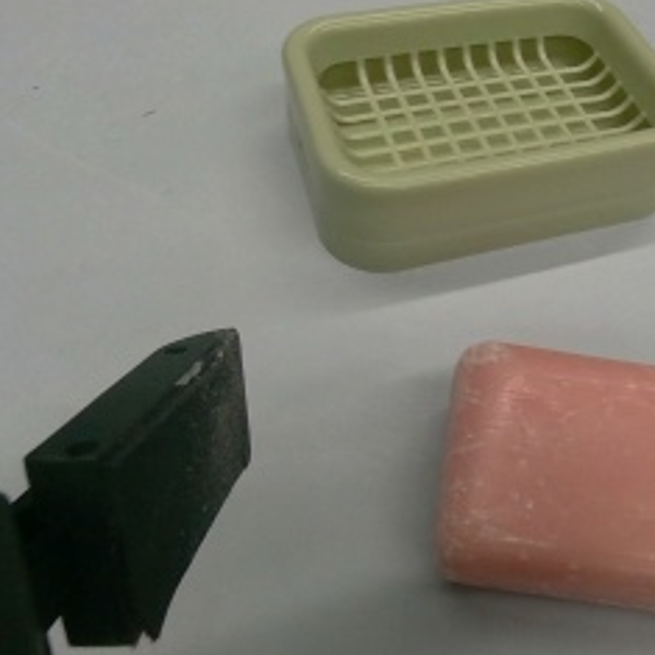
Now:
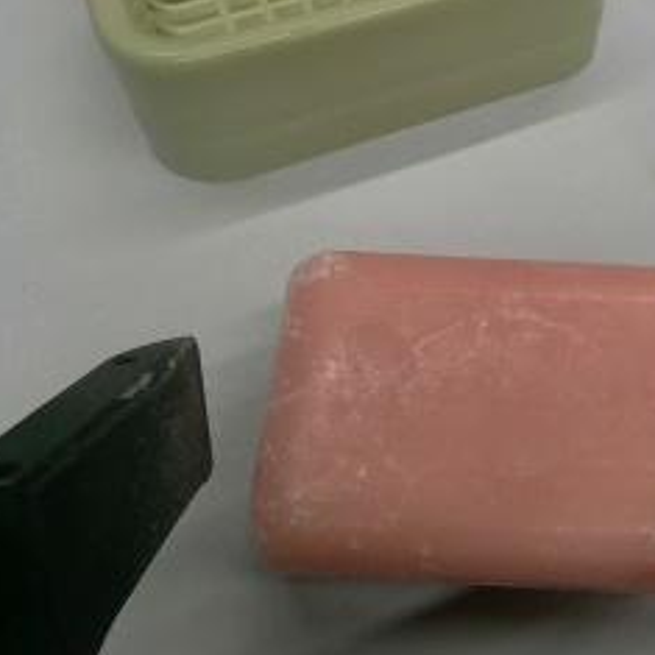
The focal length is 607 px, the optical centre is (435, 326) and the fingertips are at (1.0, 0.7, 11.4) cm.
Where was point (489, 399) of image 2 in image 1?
[617, 461]
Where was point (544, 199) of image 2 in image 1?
[629, 312]
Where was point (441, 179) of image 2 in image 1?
[549, 289]
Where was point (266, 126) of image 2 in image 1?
[420, 236]
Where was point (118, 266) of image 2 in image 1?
[296, 331]
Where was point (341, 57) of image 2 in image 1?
[484, 194]
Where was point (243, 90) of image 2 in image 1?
[412, 210]
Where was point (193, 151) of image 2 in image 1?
[364, 248]
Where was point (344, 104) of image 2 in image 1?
[478, 225]
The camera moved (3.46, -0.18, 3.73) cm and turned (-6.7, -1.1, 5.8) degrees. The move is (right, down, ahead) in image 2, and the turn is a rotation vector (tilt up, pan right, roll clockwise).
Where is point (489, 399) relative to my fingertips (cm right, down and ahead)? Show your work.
In image 1: (617, 461)
Lens distortion: small
Without the rotation = (617, 461) rotated by (6.7, 1.1, -5.8) degrees = (636, 369)
Disparity in x = 636 - 489 = 147 px
Pixels from centre = 636 - 435 = 201 px
Depth = (focal length * move right - pixels from centre * move ahead) / disparity = (607 * 3.46 - 201 * 3.73) / 147 = (2100.22 - 749.73) / 147 = 1350.49 / 147 = 9.2 cm
Right of the camera = (x - centre x) * depth / focal length = (489 - 435) * 9.2 / 607 = 0.8 cm
Down from the camera = (y - centre y) * depth / focal length = (399 - 326) * 9.2 / 607 = 1.1 cm
Offset = (right, down, depth) - fingertips = (0.8, 1.1, 9.2) - (1.0, 0.7, 11.4) = (-0.2, 0.4, -2.2) cm
If I closed now, would that point be between the fingertips? yes
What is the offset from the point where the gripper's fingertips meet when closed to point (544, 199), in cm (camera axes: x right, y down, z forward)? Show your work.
In image 1: (629, 312)
Lens distortion: small
Without the rotation = (629, 312) rotated by (6.7, 1.1, -5.8) degrees = (638, 220)
Disparity in x = 638 - 544 = 94 px
Pixels from centre = 638 - 435 = 203 px
Depth = (focal length * move right - pixels from centre * move ahead) / disparity = (607 * 3.46 - 203 * 3.73) / 94 = (2100.22 - 757.19) / 94 = 1343.03 / 94 = 14.3 cm
Right of the camera = (x - centre x) * depth / focal length = (544 - 435) * 14.3 / 607 = 2.6 cm
Down from the camera = (y - centre y) * depth / focal length = (199 - 326) * 14.3 / 607 = -3.0 cm
Offset = (right, down, depth) - fingertips = (2.6, -3.0, 14.3) - (1.0, 0.7, 11.4) = (1.6, -3.7, 2.9) cm
If I closed now, would that point be between the fingertips? no
